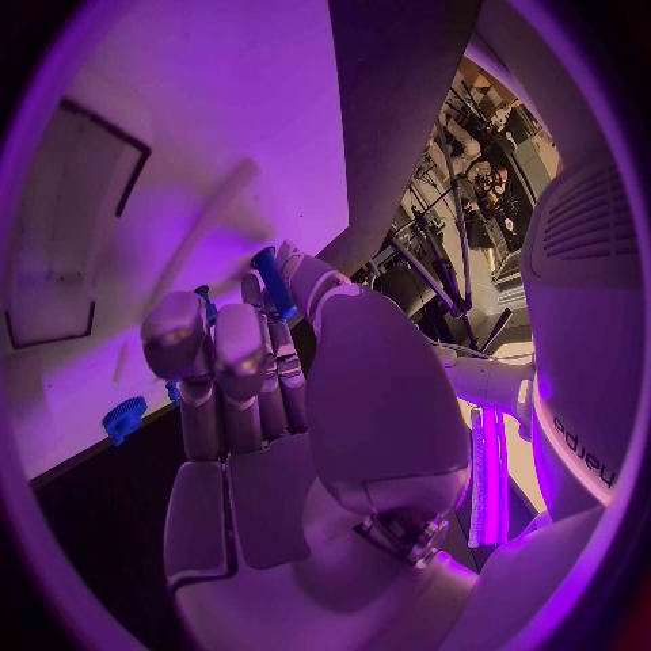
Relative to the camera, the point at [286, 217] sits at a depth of 4.8 in.
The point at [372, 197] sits 7.8 in from the camera.
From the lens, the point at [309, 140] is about 3.1 in away.
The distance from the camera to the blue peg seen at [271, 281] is 4.7 in.
